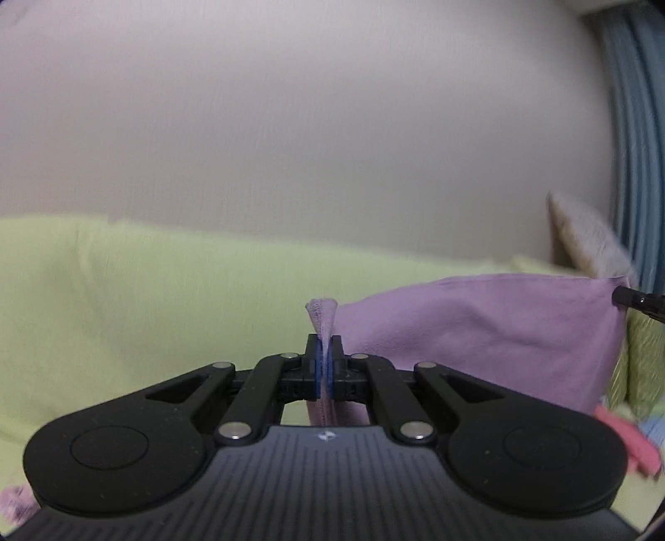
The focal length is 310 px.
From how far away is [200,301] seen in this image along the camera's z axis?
1.495 ft

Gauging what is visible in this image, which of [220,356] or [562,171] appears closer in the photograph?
[220,356]

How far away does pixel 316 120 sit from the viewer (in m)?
0.71

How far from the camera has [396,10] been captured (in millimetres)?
669

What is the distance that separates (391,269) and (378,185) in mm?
300

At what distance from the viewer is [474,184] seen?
838 millimetres

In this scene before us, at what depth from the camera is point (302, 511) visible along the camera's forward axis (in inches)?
1.55

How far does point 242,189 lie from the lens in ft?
2.31

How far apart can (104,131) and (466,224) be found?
1052 millimetres

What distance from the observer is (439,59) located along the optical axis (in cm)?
72.9

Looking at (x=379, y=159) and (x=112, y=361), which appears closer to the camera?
(x=112, y=361)

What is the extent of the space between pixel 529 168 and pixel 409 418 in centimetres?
112.1

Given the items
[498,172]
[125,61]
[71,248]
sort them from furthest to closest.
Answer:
[498,172] → [125,61] → [71,248]

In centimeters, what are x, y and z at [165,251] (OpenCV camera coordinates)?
(-26.5, -2.5, 46.4)

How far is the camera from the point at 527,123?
829 mm

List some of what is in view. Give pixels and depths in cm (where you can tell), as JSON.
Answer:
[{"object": "sofa", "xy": [146, 300], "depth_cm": 43.7}, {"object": "blue curtain", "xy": [632, 137]}, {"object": "grey pillow", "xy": [582, 237], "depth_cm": 81.1}, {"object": "purple cloth", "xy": [491, 333]}]

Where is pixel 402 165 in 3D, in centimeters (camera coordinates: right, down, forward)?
(20.5, -27.2, 78.0)

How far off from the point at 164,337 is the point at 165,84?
61.7 cm
